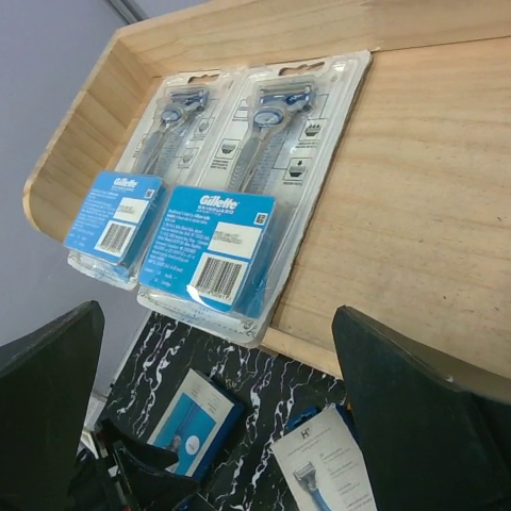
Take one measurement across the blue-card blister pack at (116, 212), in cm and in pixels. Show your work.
Actual span ~ 8.2 cm
Edges: (95, 276), (130, 175)
Span in the image = sqrt((130 - 95)**2 + (276 - 175)**2) = 107 px
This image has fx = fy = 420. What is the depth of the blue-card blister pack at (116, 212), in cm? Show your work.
Depth = focal length * actual span / span in the image = 420 * 8.2 / 107 = 32.2 cm
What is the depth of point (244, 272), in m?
0.223
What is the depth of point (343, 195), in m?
0.229
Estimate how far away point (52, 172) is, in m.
0.358
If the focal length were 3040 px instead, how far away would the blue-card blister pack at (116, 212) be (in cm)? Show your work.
Depth = focal length * actual span / span in the image = 3040 * 8.2 / 107 = 233.0 cm
